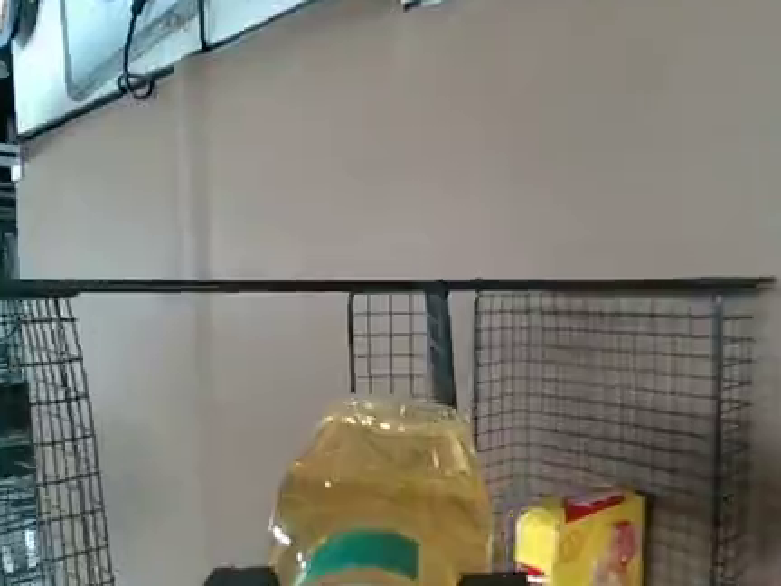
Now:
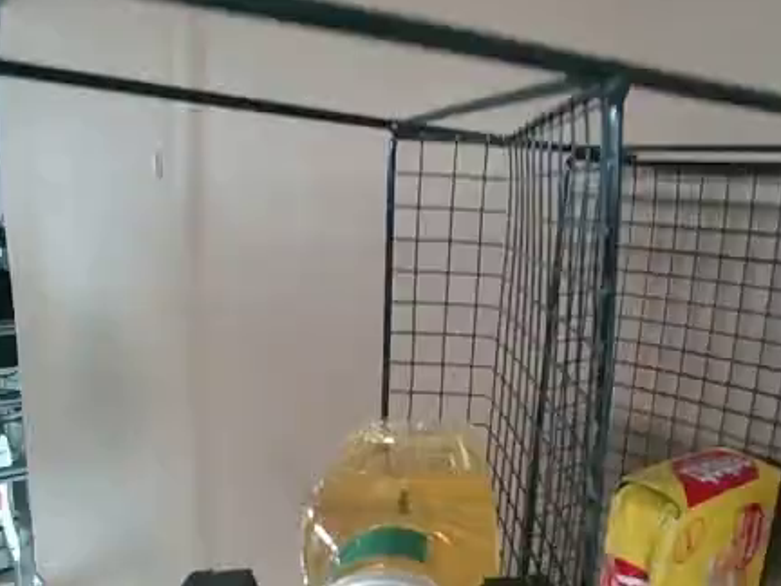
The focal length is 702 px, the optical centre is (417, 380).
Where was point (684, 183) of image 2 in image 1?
[561, 299]
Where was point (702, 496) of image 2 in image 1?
[577, 515]
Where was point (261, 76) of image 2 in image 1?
[254, 223]
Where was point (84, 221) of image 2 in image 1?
[101, 340]
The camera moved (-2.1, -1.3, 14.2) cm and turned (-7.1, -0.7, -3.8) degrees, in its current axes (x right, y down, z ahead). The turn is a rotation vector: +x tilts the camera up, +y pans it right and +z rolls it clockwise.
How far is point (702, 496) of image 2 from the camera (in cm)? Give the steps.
Match in image 1: (577, 515)
Lens distortion: small
Corrected for the turn = (577, 515) rotated by (7.1, 0.7, 3.8) degrees = (577, 437)
Disparity in x = 577 − 702 = -125 px
Pixels from centre = 577 − 417 = 160 px
Depth = (focal length × move right − pixels from centre × move ahead) / disparity = (702 × (-2.1) − 160 × 14.2) / (-125) = (-1474.2 − 2272) / (-125) = -3746.2 / (-125) = 30.0 cm
